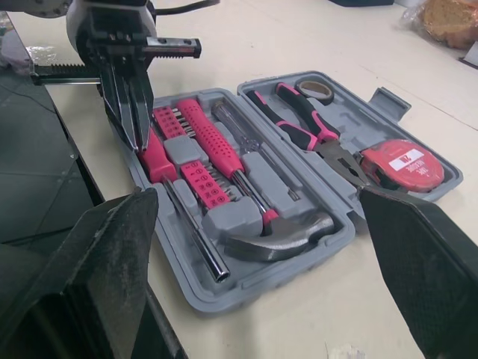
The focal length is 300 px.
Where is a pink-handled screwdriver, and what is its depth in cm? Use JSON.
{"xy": [155, 161], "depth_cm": 21.8}
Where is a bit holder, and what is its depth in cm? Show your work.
Position in the image: (199, 179)
Edges: (194, 193), (212, 177)
Size in pixels = √((212 − 194)² + (193 − 177)²) = 24 px
Real size ≈ 1.8 cm
Depth = focal length × real size / size in pixels = 300 × 1.8 / 24 = 22.5 cm
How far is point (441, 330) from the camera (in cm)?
6.2
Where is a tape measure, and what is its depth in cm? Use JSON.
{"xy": [399, 164], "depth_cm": 24.0}
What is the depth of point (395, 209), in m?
0.078
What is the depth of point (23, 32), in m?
0.375
